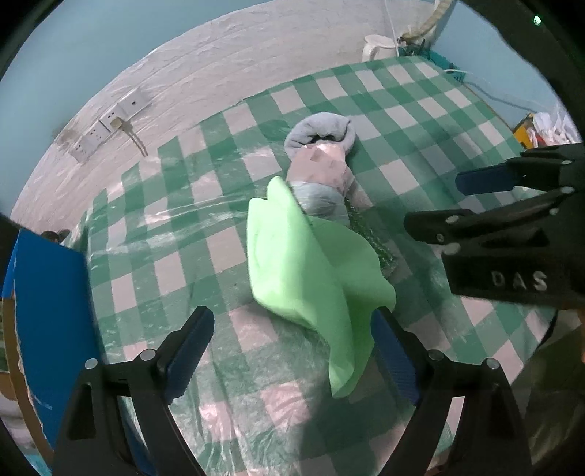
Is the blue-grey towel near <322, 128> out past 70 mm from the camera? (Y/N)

Y

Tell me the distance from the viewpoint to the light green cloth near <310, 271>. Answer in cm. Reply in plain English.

The distance from the camera to the light green cloth near <310, 271> is 11.8 cm.

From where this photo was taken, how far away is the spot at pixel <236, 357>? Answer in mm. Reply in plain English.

The spot at pixel <236, 357> has a depth from the camera of 157 mm.

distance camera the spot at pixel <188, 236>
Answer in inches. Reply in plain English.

Seen from the camera, the spot at pixel <188, 236> lies at a depth of 7.6 in.

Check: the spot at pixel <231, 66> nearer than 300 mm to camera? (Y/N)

N

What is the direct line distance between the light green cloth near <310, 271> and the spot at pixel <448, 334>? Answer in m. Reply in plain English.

distance from the light green cloth near <310, 271> to the spot at pixel <448, 334> is roughly 0.128 m

